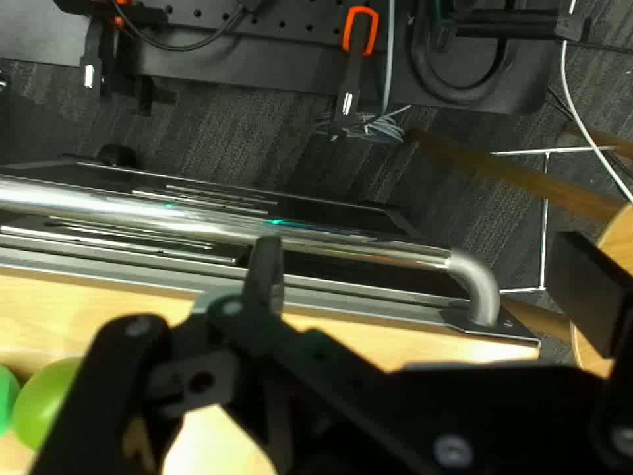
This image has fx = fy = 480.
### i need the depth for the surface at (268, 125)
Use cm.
roughly 97 centimeters

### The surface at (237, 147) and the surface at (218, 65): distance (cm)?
roughly 48 centimeters

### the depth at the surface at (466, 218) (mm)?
roughly 990 millimeters

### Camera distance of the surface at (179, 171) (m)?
roughly 0.99 meters

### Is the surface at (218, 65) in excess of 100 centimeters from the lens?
no

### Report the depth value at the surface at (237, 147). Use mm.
roughly 980 millimeters

